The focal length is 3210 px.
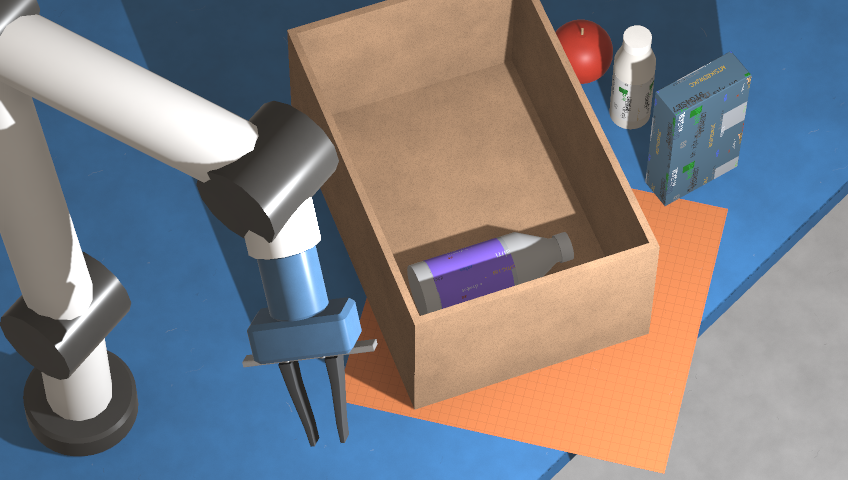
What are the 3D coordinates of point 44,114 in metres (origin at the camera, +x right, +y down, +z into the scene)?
(-0.412, -0.136, 3.485)

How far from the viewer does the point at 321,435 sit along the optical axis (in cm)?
327.5

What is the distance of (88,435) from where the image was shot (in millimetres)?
3234

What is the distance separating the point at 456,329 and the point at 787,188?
1.510ft

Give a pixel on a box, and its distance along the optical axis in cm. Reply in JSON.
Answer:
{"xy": [697, 128], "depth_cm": 332.8}

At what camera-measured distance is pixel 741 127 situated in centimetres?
338.6

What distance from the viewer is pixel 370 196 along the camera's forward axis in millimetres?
3426

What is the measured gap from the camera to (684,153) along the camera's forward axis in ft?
11.01

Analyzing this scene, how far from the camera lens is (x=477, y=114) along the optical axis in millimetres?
3483

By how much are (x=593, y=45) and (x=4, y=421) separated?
2.459 ft

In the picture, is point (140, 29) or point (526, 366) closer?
point (526, 366)

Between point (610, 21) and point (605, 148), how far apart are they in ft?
1.09

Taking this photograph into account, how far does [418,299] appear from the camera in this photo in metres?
3.33

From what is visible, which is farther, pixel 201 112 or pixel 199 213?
pixel 199 213

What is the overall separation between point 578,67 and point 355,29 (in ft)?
0.85

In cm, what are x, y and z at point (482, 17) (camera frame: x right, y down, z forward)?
(6.3, -23.8, 343.4)

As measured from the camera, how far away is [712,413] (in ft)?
13.27

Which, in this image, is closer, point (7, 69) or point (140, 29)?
point (7, 69)
